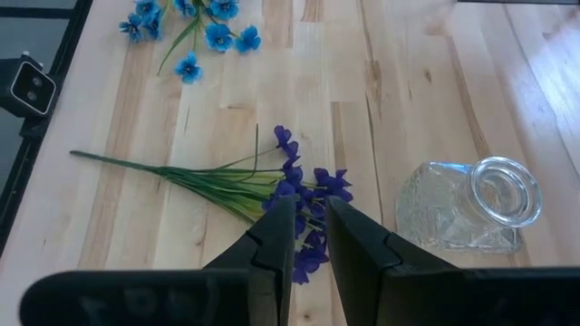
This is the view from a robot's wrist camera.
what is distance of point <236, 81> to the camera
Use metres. 0.355 meters
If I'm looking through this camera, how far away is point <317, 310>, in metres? 0.264 meters
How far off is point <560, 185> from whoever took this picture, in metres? 0.321 meters
